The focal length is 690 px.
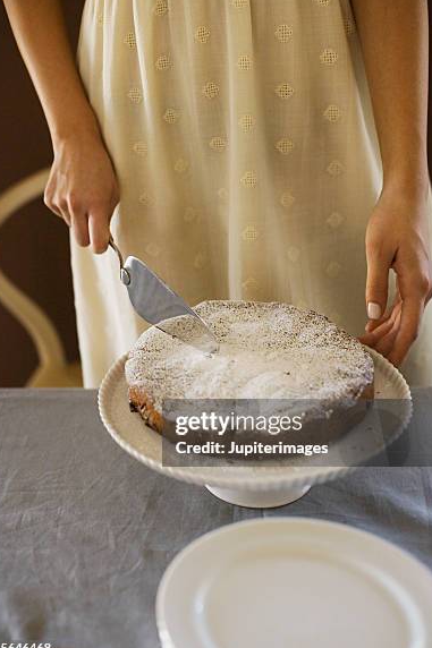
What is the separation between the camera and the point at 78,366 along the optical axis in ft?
5.79

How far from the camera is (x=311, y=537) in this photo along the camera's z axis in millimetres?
493

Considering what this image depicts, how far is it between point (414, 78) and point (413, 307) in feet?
1.01

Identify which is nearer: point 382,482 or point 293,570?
point 293,570

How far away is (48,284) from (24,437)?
96 centimetres

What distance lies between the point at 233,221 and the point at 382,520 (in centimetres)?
48

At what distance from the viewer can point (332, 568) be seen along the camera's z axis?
48 cm

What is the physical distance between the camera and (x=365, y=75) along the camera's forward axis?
0.95 m

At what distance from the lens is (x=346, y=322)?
1033 mm

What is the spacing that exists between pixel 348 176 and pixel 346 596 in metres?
0.64

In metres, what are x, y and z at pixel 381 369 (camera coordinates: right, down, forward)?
(0.17, 0.05, 0.73)

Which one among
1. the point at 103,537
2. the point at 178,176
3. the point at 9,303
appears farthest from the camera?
the point at 9,303

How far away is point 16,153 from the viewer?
1.54 m

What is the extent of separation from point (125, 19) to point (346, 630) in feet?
2.66

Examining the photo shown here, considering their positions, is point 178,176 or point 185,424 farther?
point 178,176

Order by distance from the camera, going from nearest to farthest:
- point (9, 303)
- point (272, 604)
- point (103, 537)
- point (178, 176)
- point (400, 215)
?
1. point (272, 604)
2. point (103, 537)
3. point (400, 215)
4. point (178, 176)
5. point (9, 303)

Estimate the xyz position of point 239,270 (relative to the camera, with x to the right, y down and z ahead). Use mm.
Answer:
(34, -76, 980)

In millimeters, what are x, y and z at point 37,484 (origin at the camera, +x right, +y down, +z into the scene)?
(-176, 159, 686)

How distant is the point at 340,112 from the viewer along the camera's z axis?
0.93 meters

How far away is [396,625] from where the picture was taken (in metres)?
0.43

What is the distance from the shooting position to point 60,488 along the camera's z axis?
0.68m

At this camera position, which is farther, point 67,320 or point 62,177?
point 67,320

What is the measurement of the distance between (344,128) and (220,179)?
0.18 meters
